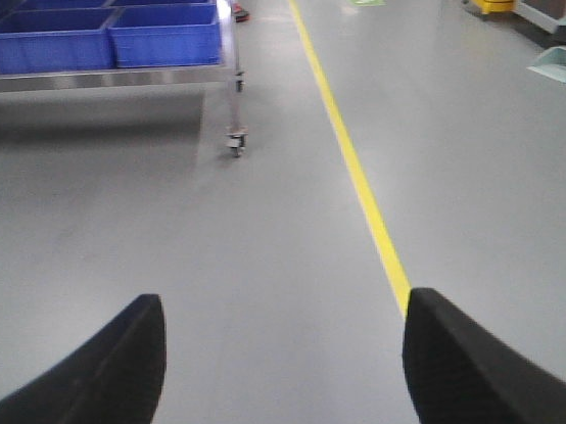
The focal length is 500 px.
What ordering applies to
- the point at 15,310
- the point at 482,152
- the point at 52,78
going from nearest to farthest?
the point at 15,310, the point at 52,78, the point at 482,152

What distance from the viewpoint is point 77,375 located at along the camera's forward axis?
0.272 ft

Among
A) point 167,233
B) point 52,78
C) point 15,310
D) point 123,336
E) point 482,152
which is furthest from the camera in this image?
point 482,152

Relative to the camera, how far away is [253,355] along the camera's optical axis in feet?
3.801

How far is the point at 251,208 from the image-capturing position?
110.8cm

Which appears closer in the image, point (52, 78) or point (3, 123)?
point (52, 78)

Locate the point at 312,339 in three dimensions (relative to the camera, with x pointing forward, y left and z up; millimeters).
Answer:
(1190, -69, -298)

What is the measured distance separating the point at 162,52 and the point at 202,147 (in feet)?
2.003

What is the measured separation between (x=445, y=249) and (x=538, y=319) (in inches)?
12.85

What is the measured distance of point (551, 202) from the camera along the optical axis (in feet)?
7.020

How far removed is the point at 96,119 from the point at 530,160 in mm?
2315

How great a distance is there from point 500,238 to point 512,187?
473 millimetres

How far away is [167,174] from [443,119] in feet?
6.376

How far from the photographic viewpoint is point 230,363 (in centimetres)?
116.5

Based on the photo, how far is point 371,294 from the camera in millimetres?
1244

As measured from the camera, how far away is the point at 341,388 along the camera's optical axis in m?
1.225

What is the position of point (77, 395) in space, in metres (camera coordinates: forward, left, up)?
(0.077, 0.031, -0.027)

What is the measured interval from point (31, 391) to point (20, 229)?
7.208 ft

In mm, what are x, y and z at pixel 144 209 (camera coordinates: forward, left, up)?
(1229, 335, 5)

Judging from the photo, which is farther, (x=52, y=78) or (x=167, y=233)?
(x=52, y=78)

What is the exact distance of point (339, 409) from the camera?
1189 mm

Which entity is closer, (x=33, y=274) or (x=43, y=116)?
(x=33, y=274)

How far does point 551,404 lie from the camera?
0.073 m
